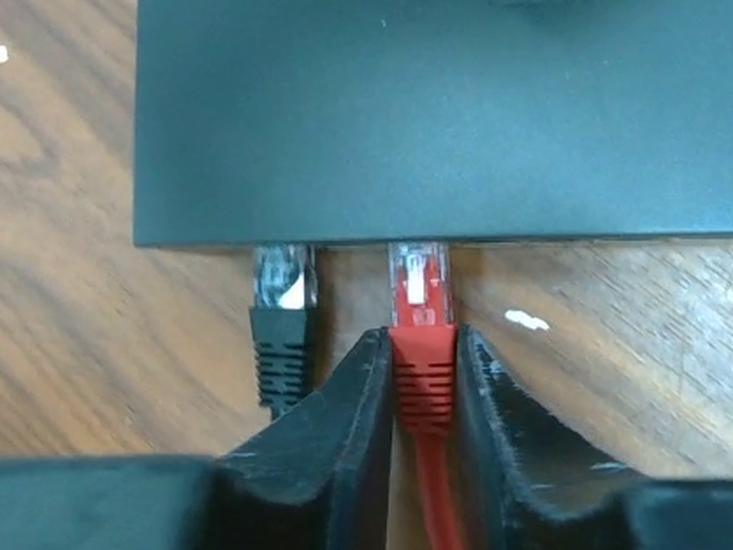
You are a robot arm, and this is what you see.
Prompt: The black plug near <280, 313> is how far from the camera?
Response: 14.8 cm.

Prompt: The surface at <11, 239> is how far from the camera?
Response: 18.4 cm.

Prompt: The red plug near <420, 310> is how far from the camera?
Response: 14.0 cm.

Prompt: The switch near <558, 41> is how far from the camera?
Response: 12.4 cm.

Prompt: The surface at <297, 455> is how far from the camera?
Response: 8.5 cm.

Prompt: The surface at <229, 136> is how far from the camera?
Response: 14.1 cm.

